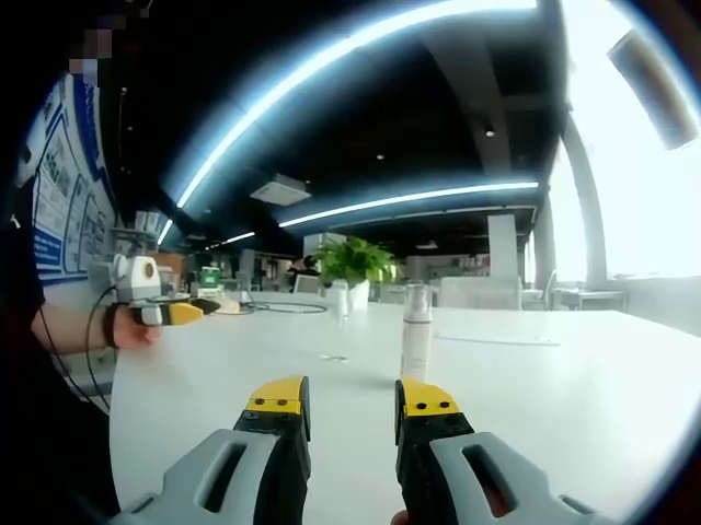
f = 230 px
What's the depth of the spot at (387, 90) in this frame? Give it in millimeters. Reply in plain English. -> Relative to the camera, the spot at (387, 90) sits at a depth of 1828 millimeters.
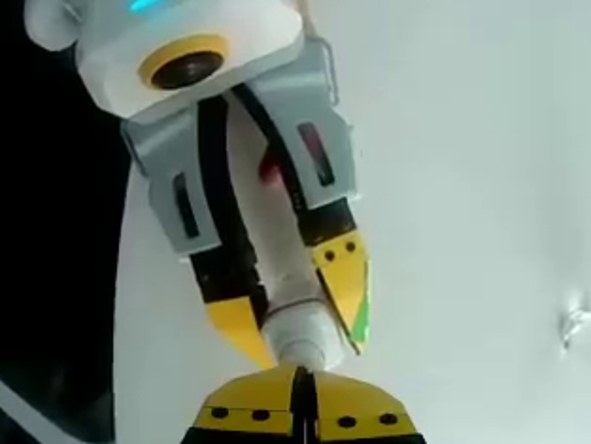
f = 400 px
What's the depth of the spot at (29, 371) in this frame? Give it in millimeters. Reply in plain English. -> Relative to the camera, the spot at (29, 371) sits at a depth of 300 millimeters.
